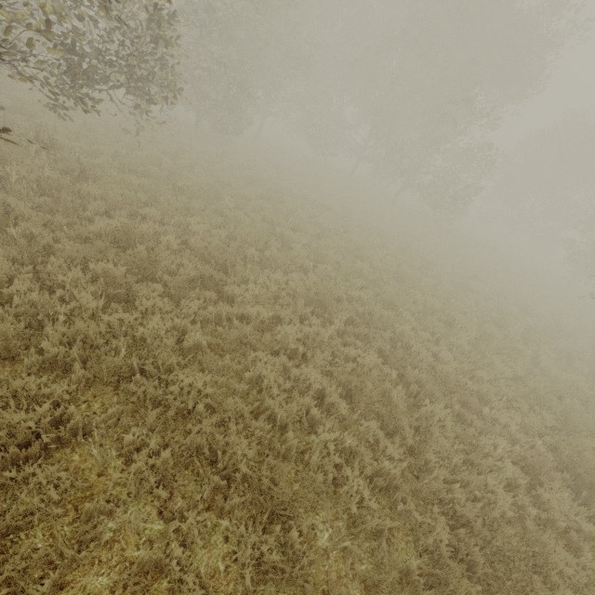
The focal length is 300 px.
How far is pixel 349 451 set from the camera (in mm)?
4434

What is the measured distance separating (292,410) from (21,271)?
515cm

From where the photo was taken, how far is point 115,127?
13898 mm

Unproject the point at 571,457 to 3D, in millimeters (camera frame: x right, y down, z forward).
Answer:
(5392, 3159, 5859)

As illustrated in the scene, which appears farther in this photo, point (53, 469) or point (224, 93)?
point (224, 93)

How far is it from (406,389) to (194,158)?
42.9ft

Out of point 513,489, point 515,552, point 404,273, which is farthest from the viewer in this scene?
point 404,273

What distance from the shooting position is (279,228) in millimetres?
10156

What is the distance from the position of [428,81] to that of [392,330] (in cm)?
1887

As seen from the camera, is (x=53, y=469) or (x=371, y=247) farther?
(x=371, y=247)

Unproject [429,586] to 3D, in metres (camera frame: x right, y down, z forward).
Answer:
(1.59, 3.47, 3.58)

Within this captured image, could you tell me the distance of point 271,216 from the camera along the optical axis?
1100 centimetres

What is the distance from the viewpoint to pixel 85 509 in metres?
2.88

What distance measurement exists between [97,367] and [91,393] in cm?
34

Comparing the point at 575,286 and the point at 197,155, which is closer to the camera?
the point at 197,155

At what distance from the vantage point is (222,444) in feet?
12.8

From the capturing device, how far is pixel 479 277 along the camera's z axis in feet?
49.3

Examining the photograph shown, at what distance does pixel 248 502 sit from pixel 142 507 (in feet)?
3.86

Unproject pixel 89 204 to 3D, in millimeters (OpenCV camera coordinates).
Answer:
(-5189, -2310, 7430)

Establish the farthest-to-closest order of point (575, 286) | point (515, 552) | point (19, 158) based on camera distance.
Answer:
1. point (575, 286)
2. point (19, 158)
3. point (515, 552)

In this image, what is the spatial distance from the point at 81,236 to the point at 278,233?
5.60m

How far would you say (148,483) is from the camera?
3299 mm

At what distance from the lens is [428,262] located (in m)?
13.6
